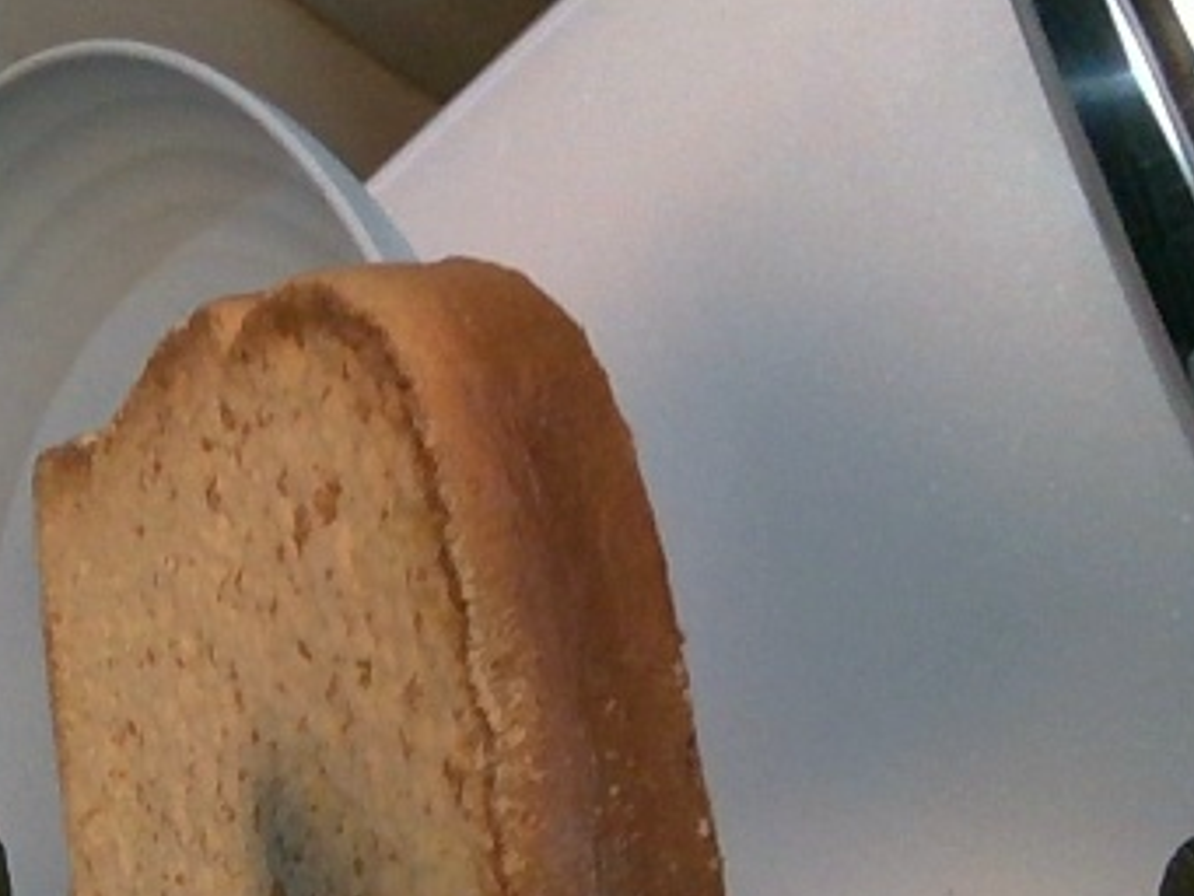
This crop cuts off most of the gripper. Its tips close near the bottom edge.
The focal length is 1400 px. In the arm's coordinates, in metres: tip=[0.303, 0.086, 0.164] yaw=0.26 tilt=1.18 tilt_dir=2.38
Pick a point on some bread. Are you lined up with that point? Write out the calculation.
Bread: pixel (365, 831)
Where the gripper would land if lowered vertically: (574, 880)
Offset right in the picture ~ -0.020 m
Offset up in the picture ~ 0.006 m
Picture right, in the arm's axes = (cos(yaw), sin(yaw)) = (cos(0.26), sin(0.26)) = (0.966, 0.257)
Picture up, in the arm's axes = (-sin(yaw), cos(yaw)) = (-0.257, 0.966)
Move = offset right * picture right + offset up * picture up = -0.020 * (0.966, 0.257) + 0.006 * (-0.257, 0.966) = (-0.021, 0.001) m
New position = tip + move = (0.303, 0.086) + (-0.021, 0.001) = (0.282, 0.087) m
Distance to move = sqrt((-0.021)**2 + 0.001**2) = 0.021 m
Lined up (within 0.02 m)? 0.021 >= 0.02, so no
